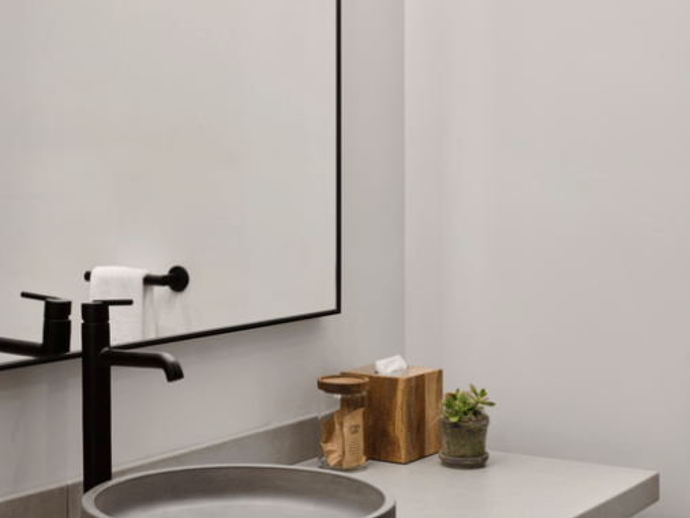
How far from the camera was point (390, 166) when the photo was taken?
80.8 inches

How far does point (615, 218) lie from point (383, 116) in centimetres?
50

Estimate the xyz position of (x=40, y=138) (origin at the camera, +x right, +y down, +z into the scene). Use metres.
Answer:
(-0.41, -0.16, 1.32)

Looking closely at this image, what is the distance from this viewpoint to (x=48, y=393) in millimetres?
1358

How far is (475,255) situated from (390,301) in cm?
20

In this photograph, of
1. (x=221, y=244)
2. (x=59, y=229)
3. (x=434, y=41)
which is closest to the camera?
(x=59, y=229)

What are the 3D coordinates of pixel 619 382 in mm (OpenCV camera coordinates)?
(508, 228, 1863)

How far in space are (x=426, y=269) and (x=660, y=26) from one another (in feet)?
2.13

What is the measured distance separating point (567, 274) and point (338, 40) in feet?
2.03

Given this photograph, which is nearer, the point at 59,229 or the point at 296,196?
the point at 59,229

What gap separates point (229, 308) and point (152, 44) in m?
0.44

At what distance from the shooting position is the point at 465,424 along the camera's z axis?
5.69 feet

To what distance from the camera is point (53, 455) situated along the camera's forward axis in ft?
4.49

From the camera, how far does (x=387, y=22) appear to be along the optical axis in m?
2.03

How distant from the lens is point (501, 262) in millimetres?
1992

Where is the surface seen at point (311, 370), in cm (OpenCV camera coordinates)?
(-6, 21, 186)

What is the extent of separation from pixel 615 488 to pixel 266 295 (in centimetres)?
66

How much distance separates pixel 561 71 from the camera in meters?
1.91

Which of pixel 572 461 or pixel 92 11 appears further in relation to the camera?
pixel 572 461

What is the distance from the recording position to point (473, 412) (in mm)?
1752

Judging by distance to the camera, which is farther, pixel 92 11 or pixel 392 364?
pixel 392 364

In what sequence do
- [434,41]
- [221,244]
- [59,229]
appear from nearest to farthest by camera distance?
1. [59,229]
2. [221,244]
3. [434,41]

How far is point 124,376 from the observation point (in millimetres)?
1480
